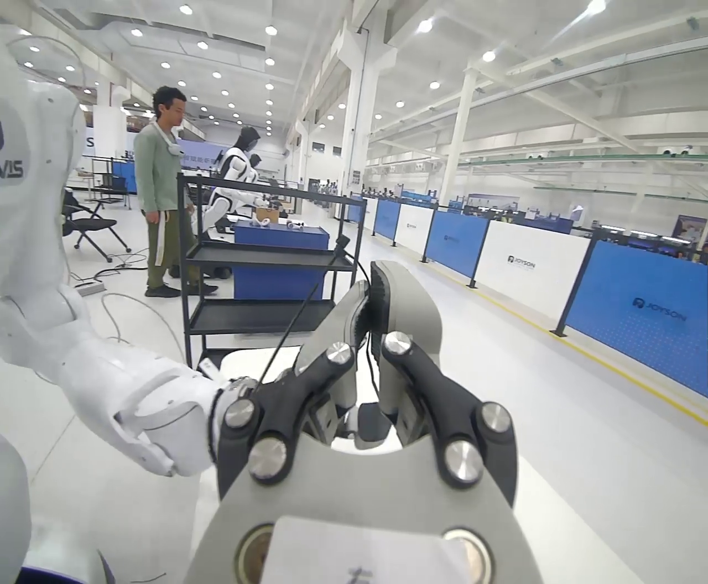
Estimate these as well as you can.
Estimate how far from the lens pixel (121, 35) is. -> 451.9cm.
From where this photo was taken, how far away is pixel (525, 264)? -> 335.4cm.
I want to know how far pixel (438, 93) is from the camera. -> 605.9cm.
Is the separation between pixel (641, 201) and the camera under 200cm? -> No.
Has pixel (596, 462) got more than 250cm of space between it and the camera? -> No.
